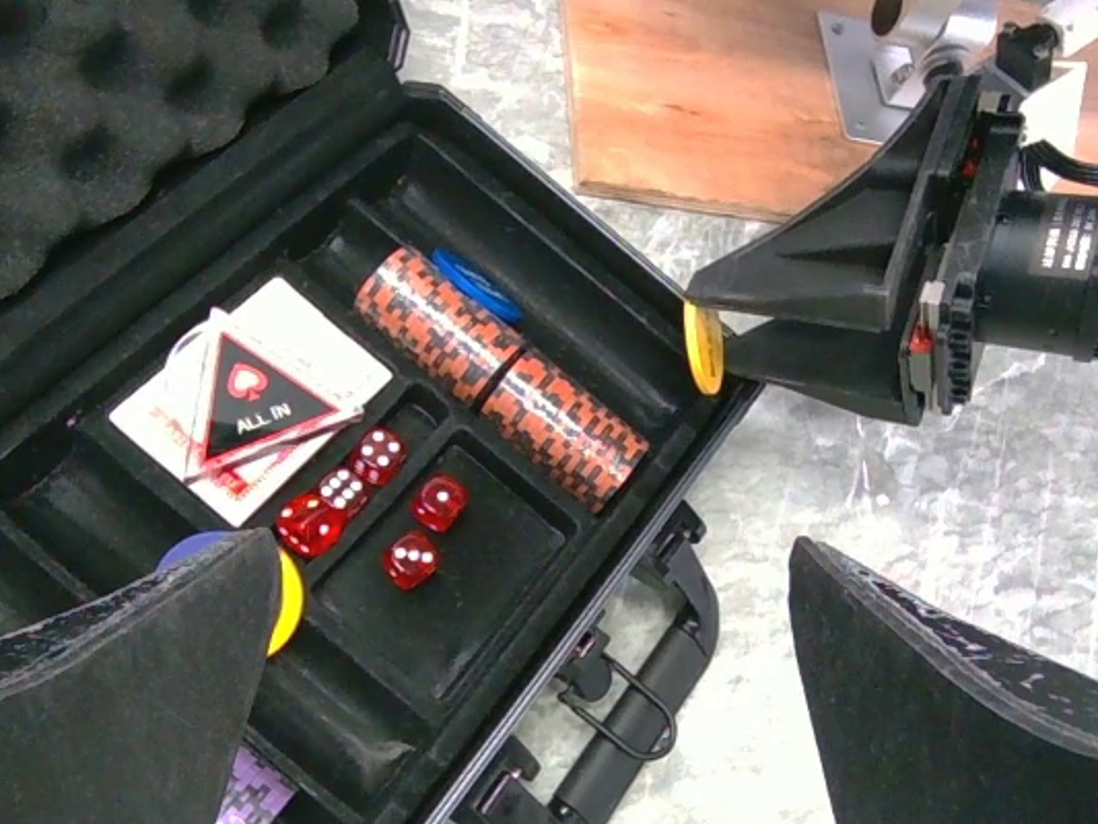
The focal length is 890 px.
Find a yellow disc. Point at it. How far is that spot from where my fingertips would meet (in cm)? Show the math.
Where the fingertips would meet: pixel (529, 555), depth ~ 14.9 cm
Yellow disc: pixel (705, 340), depth ~ 35.9 cm
Ahead = object depth - fingertip depth = 35.9 - 14.9 = 21.0 cm
Right of the fingertips ~ 6.2 cm
Down from the fingertips ~ -6.2 cm
Distance = sqrt(ahead**2 + right**2 + down**2) = sqrt(21.0**2 + 6.2**2 + (-6.2)**2) = 22.8 cm
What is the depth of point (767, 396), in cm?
46.7
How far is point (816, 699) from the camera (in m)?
0.132
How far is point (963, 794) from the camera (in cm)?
8.4
